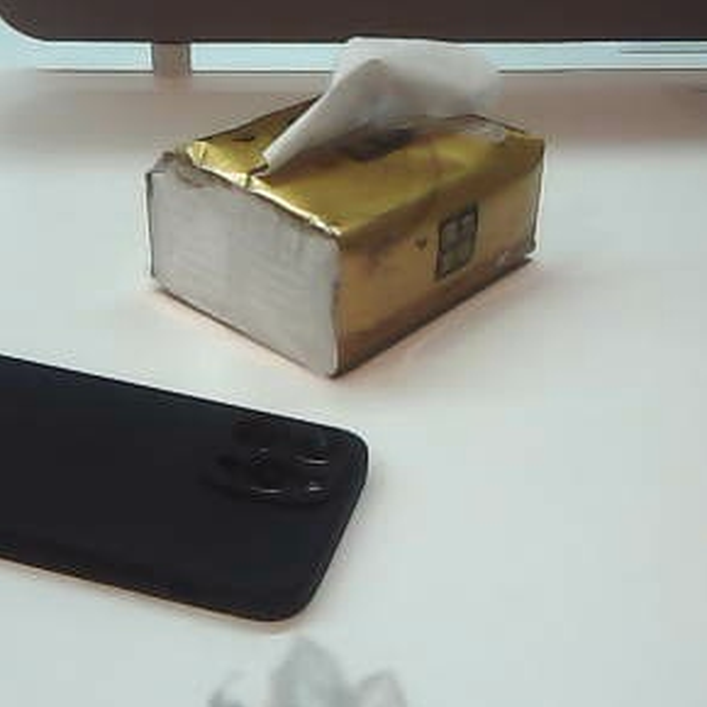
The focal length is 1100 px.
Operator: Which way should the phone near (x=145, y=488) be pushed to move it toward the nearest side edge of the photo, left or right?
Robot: Left
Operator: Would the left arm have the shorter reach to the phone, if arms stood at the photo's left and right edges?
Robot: Yes
